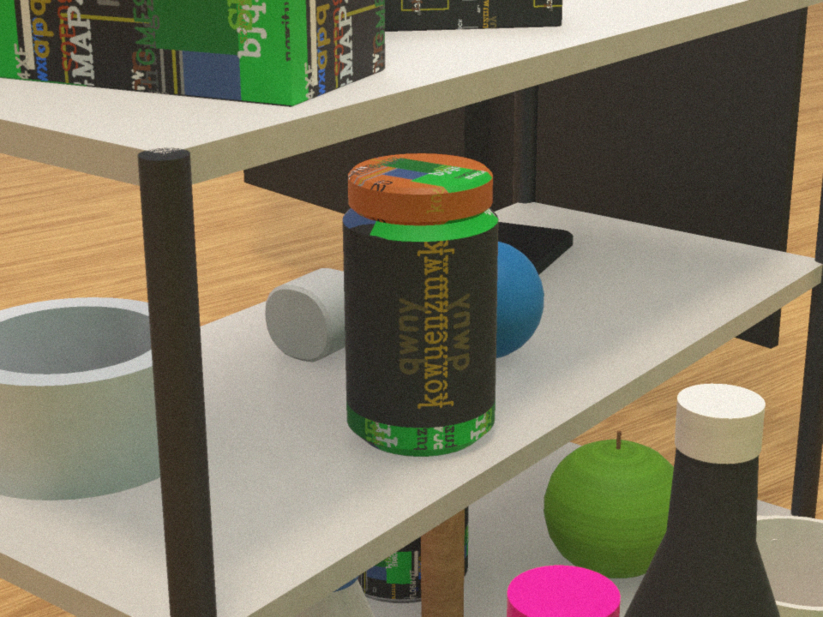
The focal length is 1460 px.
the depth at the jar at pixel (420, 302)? ~0.570m
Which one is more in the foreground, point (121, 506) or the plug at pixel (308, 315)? point (121, 506)
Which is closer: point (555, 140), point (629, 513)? point (629, 513)
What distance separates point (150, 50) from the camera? ~0.486m
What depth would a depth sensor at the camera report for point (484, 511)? ~0.897m
